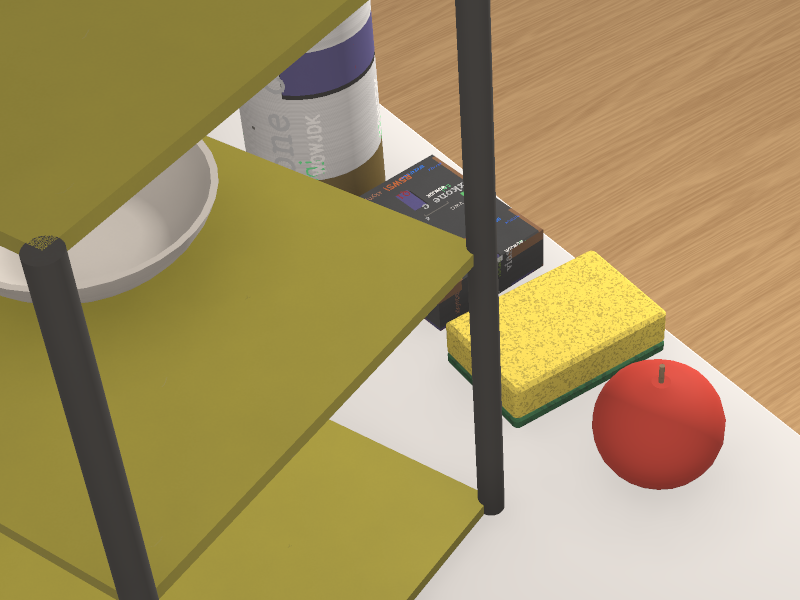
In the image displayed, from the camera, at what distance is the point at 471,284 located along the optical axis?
67.4cm

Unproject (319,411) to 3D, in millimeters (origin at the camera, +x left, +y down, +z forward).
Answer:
(29, 41, 604)

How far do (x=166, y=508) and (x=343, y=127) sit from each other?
1.142 feet

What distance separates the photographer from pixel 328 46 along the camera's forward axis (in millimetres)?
841

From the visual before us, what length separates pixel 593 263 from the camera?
0.852m

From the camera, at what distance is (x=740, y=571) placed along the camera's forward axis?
0.738 metres

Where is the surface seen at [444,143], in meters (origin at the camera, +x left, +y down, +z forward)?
(-0.065, -0.229, 2.431)

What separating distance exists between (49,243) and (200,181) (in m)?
0.233

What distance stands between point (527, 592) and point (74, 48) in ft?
1.131

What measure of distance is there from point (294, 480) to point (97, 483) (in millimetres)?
295

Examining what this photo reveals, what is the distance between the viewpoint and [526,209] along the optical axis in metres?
2.311

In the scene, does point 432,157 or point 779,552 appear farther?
point 432,157

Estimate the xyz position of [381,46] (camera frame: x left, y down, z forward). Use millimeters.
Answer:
(29, -400, 2623)

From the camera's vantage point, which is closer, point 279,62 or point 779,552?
point 279,62

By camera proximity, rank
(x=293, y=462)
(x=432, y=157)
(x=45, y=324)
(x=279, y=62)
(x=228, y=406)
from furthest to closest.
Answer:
(x=432, y=157), (x=293, y=462), (x=228, y=406), (x=279, y=62), (x=45, y=324)

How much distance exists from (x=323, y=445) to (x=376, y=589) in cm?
9.1

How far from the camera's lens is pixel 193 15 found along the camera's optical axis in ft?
1.702

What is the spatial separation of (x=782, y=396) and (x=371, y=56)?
4.165ft

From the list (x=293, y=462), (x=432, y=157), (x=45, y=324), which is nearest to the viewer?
(x=45, y=324)

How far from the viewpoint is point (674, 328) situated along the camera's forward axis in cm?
212.1

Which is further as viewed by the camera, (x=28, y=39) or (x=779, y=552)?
(x=779, y=552)

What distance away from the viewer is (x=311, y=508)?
77.2 cm

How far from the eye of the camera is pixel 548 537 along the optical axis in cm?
75.9
